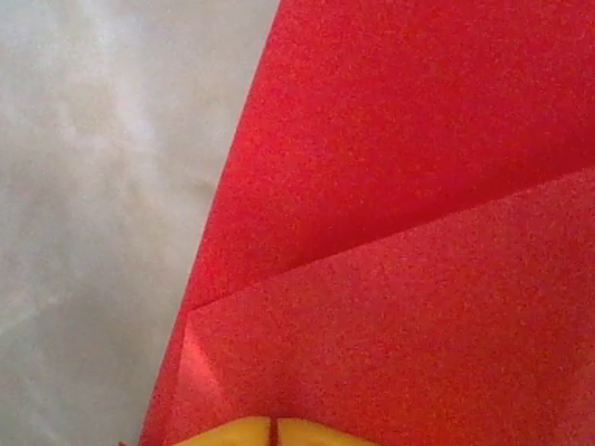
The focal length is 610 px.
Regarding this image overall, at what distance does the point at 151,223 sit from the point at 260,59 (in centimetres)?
3.4

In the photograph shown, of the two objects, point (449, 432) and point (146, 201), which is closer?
point (449, 432)

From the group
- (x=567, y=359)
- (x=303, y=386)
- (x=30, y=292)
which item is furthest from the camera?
(x=30, y=292)

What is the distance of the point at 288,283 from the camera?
0.277ft

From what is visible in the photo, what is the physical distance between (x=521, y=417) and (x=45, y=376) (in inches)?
3.94

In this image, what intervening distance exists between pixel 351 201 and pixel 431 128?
0.014 metres

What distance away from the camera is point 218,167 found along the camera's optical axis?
0.089 meters

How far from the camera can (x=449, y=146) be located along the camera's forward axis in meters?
0.069

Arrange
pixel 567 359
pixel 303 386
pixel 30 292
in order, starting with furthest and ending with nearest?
pixel 30 292, pixel 303 386, pixel 567 359

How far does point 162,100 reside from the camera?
3.64 inches

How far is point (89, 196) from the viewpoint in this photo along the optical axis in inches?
4.24

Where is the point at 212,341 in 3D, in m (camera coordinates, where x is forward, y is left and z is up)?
(0.095, 0.013, -0.018)

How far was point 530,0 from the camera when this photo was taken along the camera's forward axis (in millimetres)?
61

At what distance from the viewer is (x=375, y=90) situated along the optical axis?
72mm

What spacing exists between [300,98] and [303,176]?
10 mm

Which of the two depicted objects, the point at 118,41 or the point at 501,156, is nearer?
the point at 501,156

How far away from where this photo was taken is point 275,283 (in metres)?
0.086

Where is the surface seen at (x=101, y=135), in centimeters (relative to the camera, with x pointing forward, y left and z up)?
(10.2, 3.3, 1.5)

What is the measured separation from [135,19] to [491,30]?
0.178 feet

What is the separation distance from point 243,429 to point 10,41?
0.082 metres

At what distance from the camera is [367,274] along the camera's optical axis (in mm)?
77

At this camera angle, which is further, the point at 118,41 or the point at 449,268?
the point at 118,41

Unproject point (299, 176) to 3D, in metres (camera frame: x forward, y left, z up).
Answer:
(0.081, 0.000, 0.006)
